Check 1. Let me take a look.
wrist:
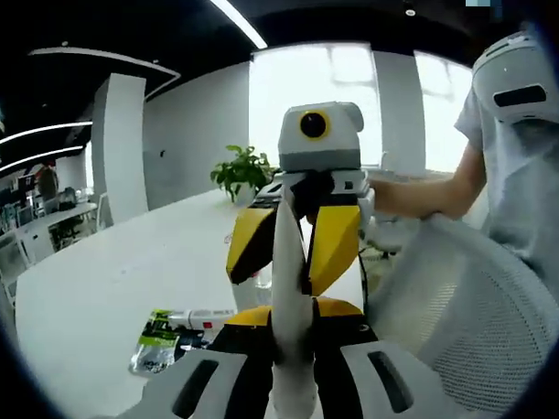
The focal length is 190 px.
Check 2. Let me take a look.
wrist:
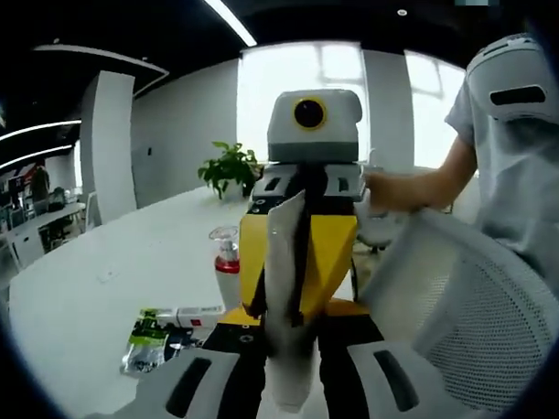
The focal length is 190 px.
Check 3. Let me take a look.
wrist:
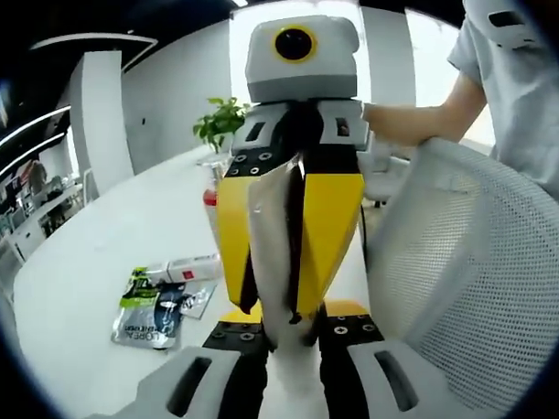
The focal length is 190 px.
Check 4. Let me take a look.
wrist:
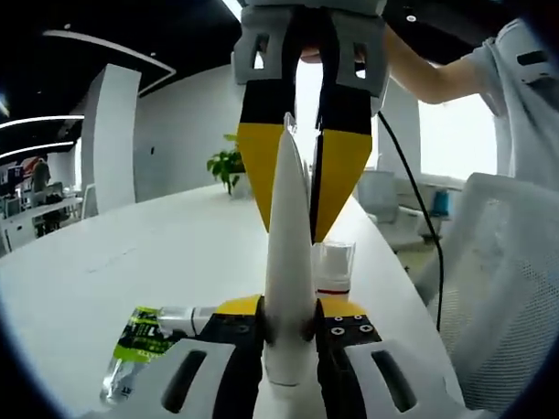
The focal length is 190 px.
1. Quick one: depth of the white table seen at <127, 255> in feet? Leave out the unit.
1.1
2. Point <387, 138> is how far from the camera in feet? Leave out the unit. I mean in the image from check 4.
6.9
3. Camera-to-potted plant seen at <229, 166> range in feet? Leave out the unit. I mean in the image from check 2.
3.4
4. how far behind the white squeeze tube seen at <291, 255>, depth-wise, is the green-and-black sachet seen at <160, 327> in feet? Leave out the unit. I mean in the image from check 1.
0.6
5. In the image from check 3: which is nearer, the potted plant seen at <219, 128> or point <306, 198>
point <306, 198>
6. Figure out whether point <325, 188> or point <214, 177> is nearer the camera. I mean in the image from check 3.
point <325, 188>
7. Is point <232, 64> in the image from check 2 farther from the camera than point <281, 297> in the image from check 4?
Yes.
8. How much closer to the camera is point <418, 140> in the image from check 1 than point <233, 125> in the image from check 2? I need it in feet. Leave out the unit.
1.8
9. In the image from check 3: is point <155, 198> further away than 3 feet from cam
No.
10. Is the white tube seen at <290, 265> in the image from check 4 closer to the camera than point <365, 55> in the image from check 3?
Yes.
